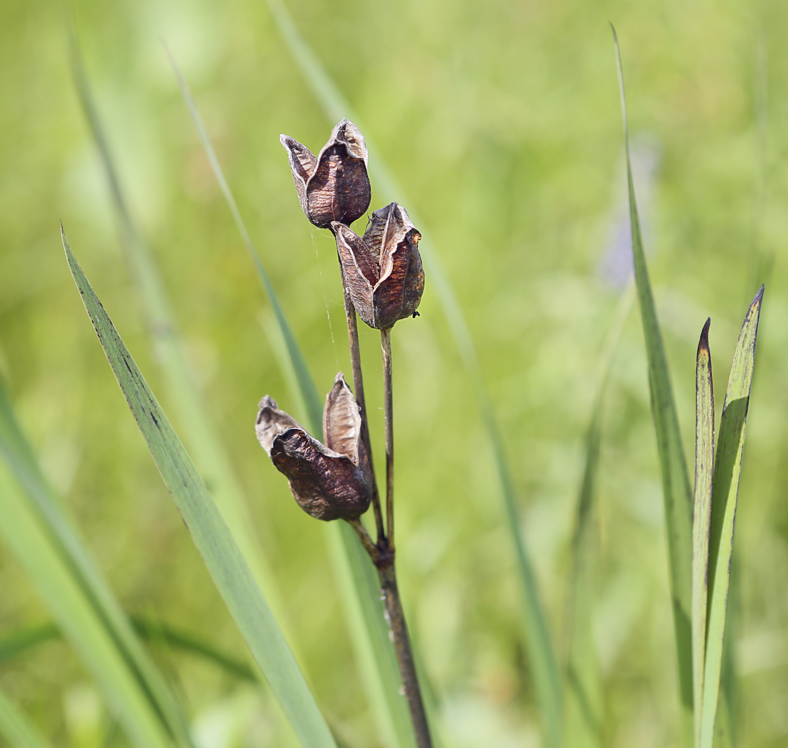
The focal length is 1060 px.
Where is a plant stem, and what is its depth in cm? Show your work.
Pixel: (362, 403)
Edges: (340, 266), (380, 542)
Size in the image = √((380 − 340)² + (542 − 266)²) = 279 px
Real size ≈ 7.1 cm
Distance from the camera = focal length × real size ÷ size in the image = 1060 × 7.1 ÷ 279 = 27.0 cm
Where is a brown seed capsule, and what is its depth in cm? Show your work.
Pixel: (317, 461)
Edges: (266, 395), (356, 518)
Size in the image = √((356 − 266)² + (518 − 395)²) = 152 px
Real size ≈ 3.8 cm
Distance from the camera = focal length × real size ÷ size in the image = 1060 × 3.8 ÷ 152 = 26.5 cm
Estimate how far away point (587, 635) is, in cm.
35.5
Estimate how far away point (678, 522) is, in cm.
29.8
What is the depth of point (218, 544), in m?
0.269
